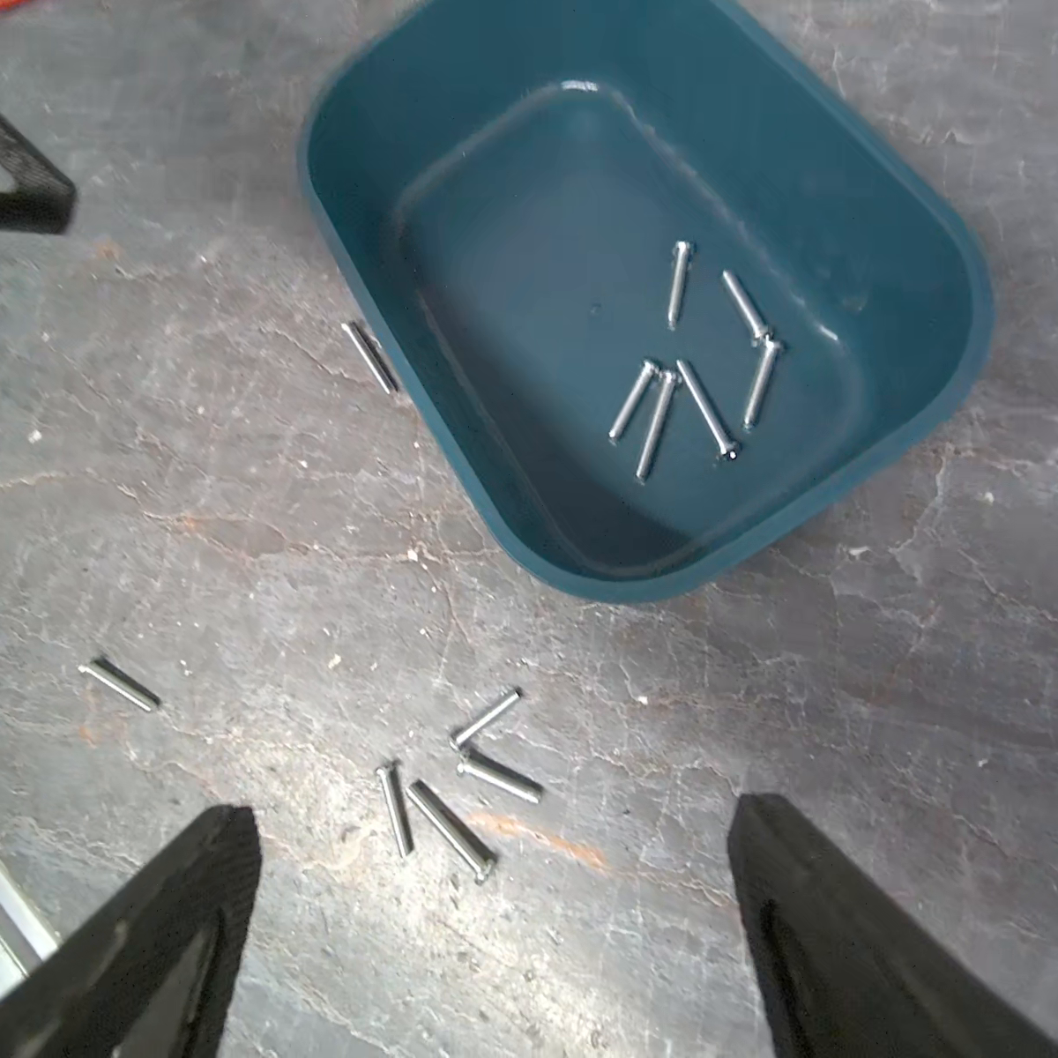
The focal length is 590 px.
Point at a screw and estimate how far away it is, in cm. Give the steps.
Pixel: (709, 413)
Edge pixels: (686, 361), (732, 458)
Size in the image = √((732 - 686)² + (458 - 361)²) = 107 px
Real size ≈ 4.3 cm
Distance from the camera = focal length × real size / size in the image = 590 × 4.3 / 107 = 23.7 cm
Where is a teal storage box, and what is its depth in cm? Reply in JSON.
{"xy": [526, 141], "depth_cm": 29.8}
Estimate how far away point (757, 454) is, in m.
0.235
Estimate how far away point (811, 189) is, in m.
0.218
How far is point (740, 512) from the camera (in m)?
0.231
